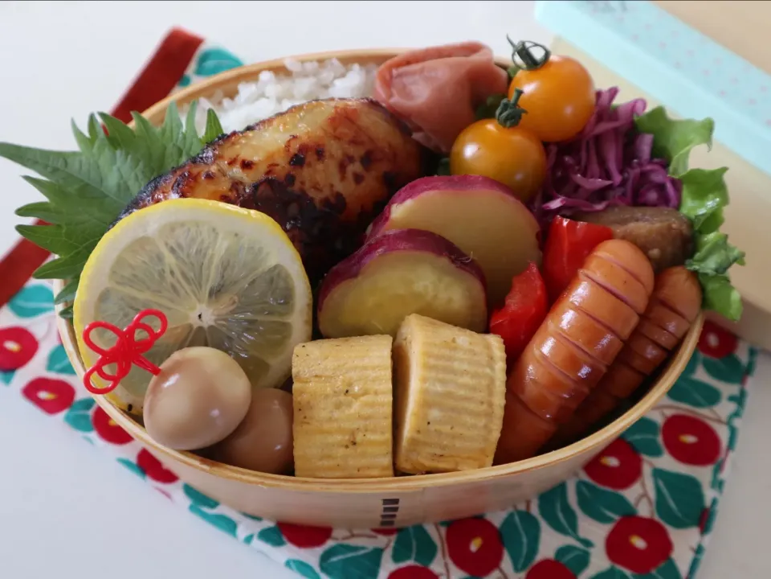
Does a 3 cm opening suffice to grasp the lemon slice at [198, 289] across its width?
No

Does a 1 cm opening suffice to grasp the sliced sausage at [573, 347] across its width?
No

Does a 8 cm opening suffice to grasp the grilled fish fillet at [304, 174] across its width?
Yes

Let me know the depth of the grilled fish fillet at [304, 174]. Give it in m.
0.284 m

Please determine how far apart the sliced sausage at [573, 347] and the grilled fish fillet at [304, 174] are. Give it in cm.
8.5 cm

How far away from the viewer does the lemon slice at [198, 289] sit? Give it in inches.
10.2 in

